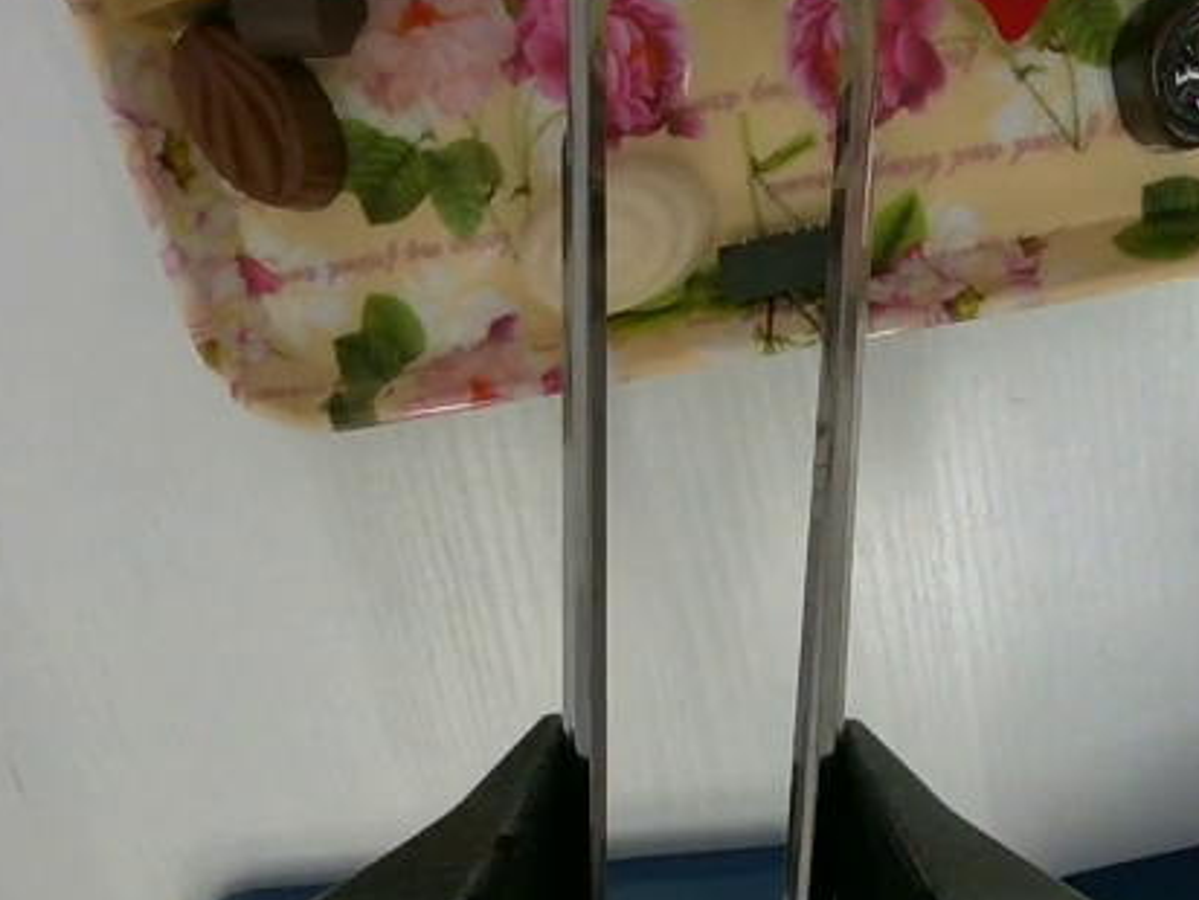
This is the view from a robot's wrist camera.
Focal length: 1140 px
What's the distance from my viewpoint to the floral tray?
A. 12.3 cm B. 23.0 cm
B
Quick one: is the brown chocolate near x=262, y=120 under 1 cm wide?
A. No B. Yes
A
